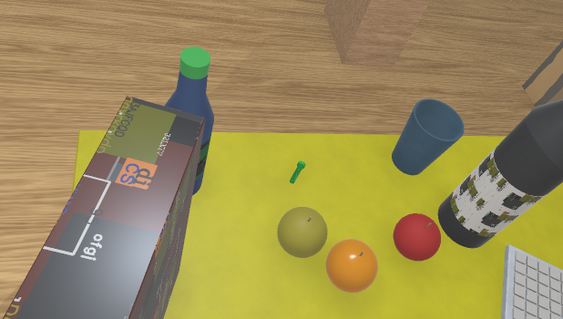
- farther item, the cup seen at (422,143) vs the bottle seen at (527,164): cup
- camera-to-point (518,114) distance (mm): 2244
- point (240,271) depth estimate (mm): 598
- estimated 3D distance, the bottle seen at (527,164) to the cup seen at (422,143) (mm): 165
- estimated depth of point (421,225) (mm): 629
